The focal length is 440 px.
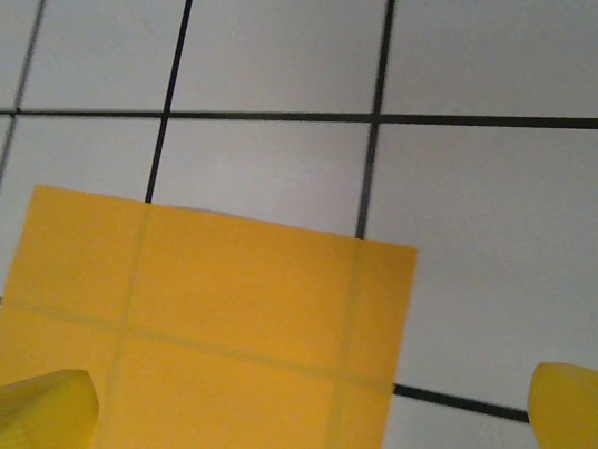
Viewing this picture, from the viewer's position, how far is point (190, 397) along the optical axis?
17.7 centimetres

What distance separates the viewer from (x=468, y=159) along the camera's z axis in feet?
0.527

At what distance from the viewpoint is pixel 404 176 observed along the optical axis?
0.547ft

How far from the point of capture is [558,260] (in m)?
0.145

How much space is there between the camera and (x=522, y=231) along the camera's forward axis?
0.150 metres

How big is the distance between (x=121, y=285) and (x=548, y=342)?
171 millimetres

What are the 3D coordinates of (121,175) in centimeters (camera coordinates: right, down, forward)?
(-8.4, -2.3, 21.0)

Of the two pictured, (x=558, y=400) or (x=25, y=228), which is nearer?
(x=558, y=400)

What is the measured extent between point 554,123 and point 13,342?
0.832 ft

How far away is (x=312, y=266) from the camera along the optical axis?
6.75 inches

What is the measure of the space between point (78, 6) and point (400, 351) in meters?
0.243

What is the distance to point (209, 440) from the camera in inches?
6.75

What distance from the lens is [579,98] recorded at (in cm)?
15.2

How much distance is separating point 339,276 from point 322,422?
0.176ft

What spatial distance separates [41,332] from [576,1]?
0.866ft

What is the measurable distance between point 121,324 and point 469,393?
144 millimetres

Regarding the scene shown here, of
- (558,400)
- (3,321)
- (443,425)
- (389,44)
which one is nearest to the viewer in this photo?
(558,400)

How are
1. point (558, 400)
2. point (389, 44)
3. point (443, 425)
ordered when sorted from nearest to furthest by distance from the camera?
point (558, 400), point (443, 425), point (389, 44)

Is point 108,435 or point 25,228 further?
point 25,228

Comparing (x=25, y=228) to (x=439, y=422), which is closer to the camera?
(x=439, y=422)

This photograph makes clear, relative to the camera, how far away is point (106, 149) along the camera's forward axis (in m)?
0.215

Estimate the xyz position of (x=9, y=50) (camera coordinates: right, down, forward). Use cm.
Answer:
(-16.7, -10.0, 25.2)

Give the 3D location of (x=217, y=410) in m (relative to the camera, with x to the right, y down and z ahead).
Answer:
(-0.032, 0.074, 0.173)
